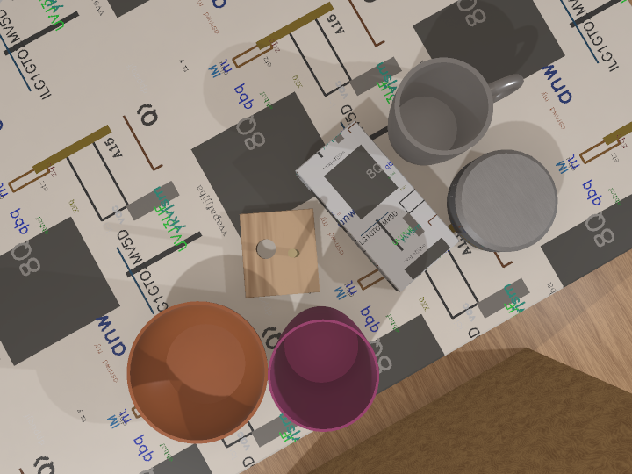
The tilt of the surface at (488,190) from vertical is 90 deg.
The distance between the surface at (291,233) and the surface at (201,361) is 13.4 centimeters.
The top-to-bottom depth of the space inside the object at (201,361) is 3.1 centimeters.
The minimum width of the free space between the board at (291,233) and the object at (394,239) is 0.8 centimeters.
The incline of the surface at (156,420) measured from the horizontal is 75 deg.
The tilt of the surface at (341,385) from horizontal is 87 deg.
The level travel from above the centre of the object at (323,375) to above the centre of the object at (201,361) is 10.1 centimeters.
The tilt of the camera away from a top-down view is 2 deg.
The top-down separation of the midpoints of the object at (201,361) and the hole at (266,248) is 11.1 centimeters.
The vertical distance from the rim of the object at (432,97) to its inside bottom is 6.7 centimeters.
